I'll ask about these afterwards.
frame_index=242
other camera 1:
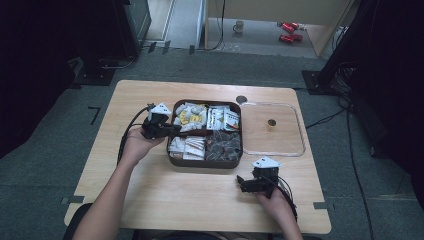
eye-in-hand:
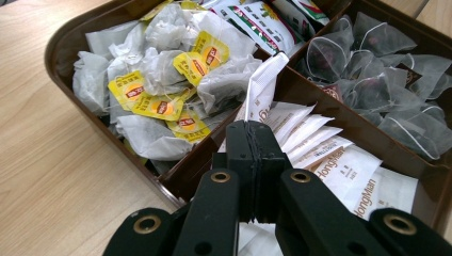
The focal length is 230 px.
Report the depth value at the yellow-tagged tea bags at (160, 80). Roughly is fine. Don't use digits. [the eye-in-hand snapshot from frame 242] one hundred fifty-two millimetres
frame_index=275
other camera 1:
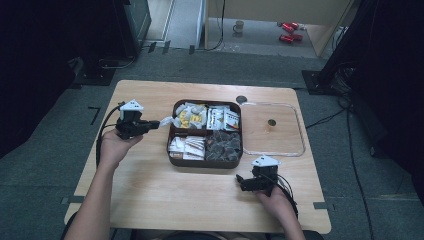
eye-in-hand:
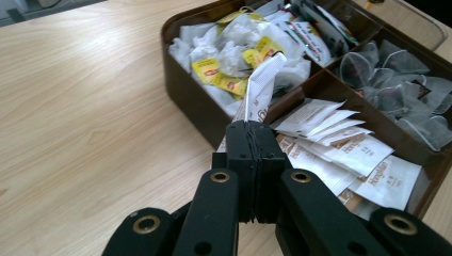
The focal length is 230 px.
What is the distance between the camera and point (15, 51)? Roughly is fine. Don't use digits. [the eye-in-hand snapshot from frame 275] two hundred forty-seven millimetres
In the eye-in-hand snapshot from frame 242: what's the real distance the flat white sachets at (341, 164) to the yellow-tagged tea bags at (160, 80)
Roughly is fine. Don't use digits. one hundred thirty-four millimetres
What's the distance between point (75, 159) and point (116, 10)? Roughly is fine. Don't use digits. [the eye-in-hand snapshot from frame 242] one hundred nineteen millimetres
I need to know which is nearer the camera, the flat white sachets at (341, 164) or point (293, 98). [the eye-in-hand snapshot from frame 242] the flat white sachets at (341, 164)
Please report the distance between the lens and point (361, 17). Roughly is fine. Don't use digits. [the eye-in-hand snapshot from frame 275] two hundred eighty-nine millimetres
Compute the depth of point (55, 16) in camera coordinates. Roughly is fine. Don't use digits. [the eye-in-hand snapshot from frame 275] two hundred eighty-three millimetres
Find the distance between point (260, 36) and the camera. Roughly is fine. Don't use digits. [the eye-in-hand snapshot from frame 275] two hundred forty-four millimetres
